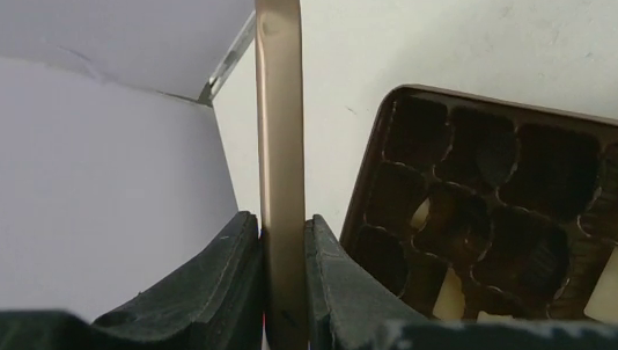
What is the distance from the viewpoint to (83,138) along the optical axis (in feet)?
1.800

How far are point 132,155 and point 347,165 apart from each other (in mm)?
283

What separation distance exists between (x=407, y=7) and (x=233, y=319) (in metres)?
0.353

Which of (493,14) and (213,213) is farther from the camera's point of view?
(213,213)

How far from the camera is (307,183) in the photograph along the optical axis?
461 millimetres

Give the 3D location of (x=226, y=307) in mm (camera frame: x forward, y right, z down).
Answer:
(84, -14, 22)

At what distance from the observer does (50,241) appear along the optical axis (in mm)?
461

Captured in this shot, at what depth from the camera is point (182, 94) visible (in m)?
0.678

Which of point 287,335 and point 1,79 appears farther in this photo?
point 1,79

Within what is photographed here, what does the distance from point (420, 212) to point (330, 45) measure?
0.216 meters

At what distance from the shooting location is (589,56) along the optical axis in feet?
0.902

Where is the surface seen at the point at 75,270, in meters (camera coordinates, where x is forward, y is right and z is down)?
(0.459, -0.216, 0.088)

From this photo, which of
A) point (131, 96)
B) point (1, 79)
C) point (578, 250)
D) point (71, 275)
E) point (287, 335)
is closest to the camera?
point (287, 335)

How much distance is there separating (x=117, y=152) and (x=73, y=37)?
139 mm

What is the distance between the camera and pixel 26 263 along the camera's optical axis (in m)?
0.436

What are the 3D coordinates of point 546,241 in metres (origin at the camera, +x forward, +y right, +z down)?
(0.243, 0.115, 0.032)

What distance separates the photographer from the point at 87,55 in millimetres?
581

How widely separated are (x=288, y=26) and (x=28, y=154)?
1.517 feet

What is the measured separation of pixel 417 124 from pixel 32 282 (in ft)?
1.160

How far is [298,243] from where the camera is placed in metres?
0.123

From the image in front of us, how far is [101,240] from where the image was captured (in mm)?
491

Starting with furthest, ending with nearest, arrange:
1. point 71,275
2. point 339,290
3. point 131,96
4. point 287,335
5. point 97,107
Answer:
1. point 131,96
2. point 97,107
3. point 71,275
4. point 287,335
5. point 339,290

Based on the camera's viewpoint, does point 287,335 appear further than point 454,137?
No
